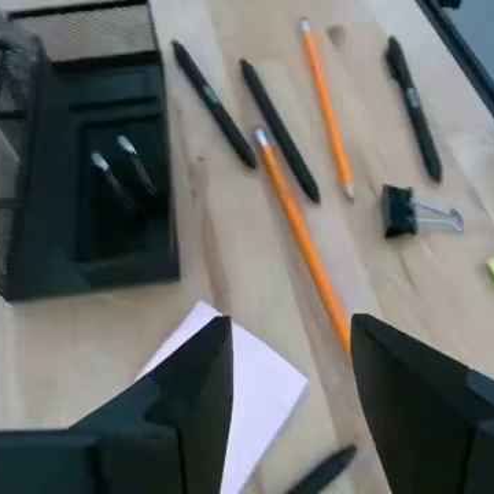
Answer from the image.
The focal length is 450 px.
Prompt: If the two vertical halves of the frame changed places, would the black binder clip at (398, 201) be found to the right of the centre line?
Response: no

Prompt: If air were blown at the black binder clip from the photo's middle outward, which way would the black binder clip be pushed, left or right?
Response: right

